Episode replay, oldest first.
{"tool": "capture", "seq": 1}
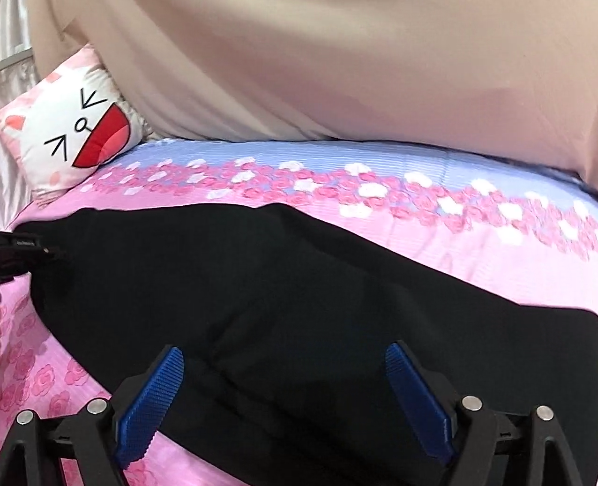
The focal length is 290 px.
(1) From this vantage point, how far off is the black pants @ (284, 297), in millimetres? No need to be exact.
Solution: Approximately 230 millimetres.
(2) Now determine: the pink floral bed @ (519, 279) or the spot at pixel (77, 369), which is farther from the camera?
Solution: The pink floral bed @ (519, 279).
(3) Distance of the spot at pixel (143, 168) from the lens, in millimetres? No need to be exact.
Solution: Approximately 537 millimetres.
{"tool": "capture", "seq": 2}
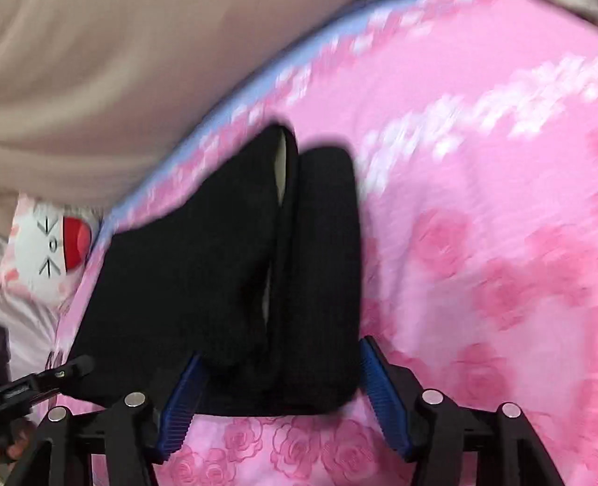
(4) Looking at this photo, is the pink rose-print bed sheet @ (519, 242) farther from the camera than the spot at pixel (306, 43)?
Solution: No.
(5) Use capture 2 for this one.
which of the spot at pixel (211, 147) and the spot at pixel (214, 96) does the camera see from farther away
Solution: The spot at pixel (214, 96).
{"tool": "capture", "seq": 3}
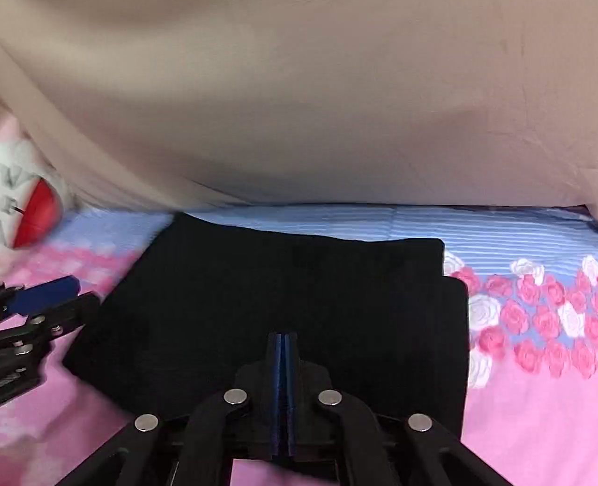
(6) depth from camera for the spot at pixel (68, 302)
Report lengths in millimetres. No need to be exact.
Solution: Approximately 174 millimetres.
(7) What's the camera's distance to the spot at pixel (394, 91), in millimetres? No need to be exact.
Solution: Approximately 206 millimetres.
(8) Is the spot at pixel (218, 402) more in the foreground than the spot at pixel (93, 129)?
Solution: Yes.
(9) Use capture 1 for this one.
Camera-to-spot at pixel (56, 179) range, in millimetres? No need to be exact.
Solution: Approximately 510 millimetres.
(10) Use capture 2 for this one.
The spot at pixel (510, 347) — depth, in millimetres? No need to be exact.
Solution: Approximately 81 millimetres.
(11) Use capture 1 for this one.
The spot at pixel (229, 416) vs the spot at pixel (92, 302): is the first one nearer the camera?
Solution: Yes.
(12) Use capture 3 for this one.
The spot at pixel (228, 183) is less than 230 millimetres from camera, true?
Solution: No.
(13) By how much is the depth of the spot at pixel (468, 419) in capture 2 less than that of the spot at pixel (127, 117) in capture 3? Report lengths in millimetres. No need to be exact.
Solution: 235 millimetres.
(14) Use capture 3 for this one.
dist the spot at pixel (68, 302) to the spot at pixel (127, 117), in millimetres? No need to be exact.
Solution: Approximately 243 millimetres.
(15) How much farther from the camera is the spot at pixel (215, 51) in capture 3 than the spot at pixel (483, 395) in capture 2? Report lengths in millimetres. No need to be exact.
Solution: 131 millimetres.
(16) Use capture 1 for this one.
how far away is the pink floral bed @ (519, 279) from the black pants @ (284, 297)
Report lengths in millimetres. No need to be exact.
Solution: Approximately 222 millimetres.
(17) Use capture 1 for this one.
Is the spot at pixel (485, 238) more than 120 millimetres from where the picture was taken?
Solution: Yes.
